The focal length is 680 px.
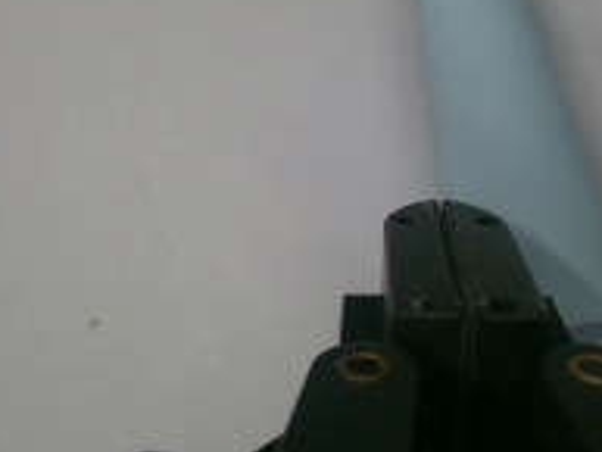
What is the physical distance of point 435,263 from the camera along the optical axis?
8.5 cm

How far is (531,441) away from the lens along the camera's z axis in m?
0.073

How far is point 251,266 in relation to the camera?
0.143m

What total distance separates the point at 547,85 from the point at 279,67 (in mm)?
60

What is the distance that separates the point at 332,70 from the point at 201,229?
0.046 metres

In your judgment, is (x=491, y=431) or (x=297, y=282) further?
(x=297, y=282)

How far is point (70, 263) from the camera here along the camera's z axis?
15.3 cm

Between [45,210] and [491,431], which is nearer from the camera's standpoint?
[491,431]

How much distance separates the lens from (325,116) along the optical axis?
0.489 feet

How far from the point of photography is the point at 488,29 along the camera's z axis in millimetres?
135

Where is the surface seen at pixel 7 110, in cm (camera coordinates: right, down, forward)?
(-7.0, -2.8, 16.9)

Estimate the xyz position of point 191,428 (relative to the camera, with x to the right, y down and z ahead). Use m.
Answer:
(-0.021, 0.040, 0.136)

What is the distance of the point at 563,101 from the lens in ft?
0.439

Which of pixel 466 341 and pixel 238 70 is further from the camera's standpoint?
pixel 238 70

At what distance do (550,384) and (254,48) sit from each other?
115mm

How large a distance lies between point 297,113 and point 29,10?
7.8cm

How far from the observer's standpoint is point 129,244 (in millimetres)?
151
